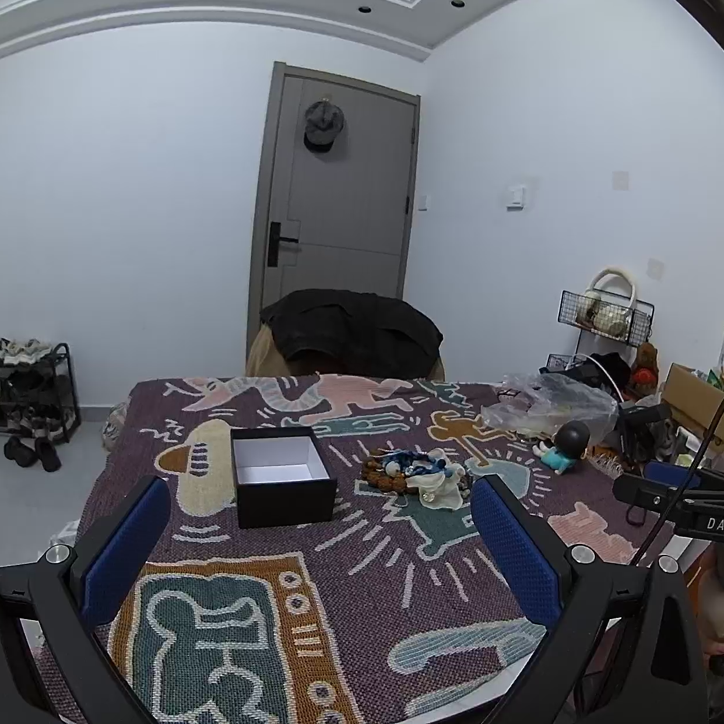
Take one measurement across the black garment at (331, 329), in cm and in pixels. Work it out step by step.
Real size ~ 48.9 cm
Edge pixels: (261, 318), (439, 346)
Size in pixels = sqrt((439 - 261)**2 + (346 - 318)**2) = 180 px
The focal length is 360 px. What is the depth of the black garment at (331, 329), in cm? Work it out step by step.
Depth = focal length * real size / size in pixels = 360 * 48.9 / 180 = 97.8 cm
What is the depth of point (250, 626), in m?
0.235
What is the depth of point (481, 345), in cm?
141.6
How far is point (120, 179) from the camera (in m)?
1.434
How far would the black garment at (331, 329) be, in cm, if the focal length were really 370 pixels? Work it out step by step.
Depth = focal length * real size / size in pixels = 370 * 48.9 / 180 = 100.5 cm
